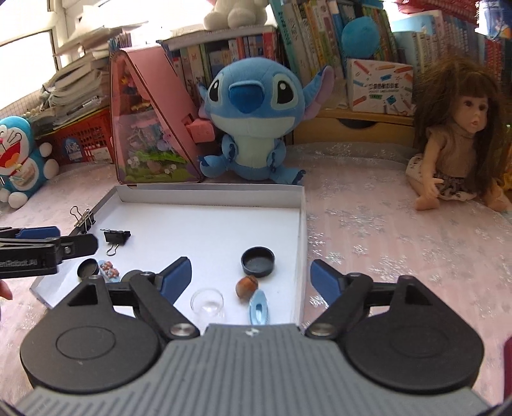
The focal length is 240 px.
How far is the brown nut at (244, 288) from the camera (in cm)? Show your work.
True span ≈ 2.4 cm
Edge pixels: (238, 297), (254, 276)
Span in pixels = sqrt((254 - 238)^2 + (297 - 276)^2) = 26 px
Depth = focal length * true span / span in pixels = 240 * 2.4 / 26 = 22.2 cm
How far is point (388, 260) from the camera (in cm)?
22.7
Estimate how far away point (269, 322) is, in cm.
19.0
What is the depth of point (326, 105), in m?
0.39
